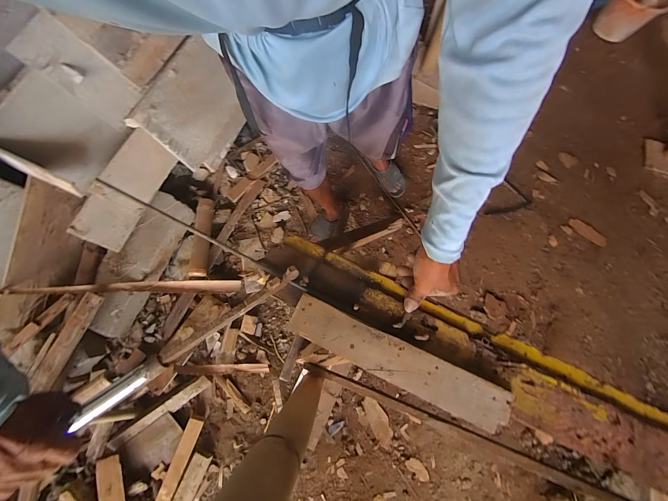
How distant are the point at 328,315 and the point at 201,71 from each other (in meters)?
1.222

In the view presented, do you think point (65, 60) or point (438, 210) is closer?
point (438, 210)

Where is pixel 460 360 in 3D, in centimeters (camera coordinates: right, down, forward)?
(18.9, 16.5, 42.8)

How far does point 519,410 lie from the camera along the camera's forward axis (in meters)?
0.412

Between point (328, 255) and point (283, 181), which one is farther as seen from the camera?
point (283, 181)

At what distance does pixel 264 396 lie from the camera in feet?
3.748

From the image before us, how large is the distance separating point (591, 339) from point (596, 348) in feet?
0.176

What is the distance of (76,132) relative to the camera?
1.006 metres

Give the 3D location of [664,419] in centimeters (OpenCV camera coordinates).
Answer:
(48.0, 24.6, 41.7)

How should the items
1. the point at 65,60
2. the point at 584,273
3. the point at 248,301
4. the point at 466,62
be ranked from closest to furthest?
the point at 466,62, the point at 248,301, the point at 65,60, the point at 584,273

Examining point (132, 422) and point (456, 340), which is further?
point (132, 422)

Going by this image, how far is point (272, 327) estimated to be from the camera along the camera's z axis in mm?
1200

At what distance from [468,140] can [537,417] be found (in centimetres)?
40.2

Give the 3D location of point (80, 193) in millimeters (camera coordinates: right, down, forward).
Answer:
(-900, -202, 1017)

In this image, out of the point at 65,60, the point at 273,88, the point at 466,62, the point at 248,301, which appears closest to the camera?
the point at 466,62

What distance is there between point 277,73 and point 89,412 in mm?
526

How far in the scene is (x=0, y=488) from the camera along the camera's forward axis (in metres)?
0.319

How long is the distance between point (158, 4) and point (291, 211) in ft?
3.646

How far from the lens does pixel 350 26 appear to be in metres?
0.377

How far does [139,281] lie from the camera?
1111mm

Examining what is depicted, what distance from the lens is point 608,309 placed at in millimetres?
1191

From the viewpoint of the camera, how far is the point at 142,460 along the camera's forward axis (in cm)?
104.4

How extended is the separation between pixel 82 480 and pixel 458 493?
134.0cm
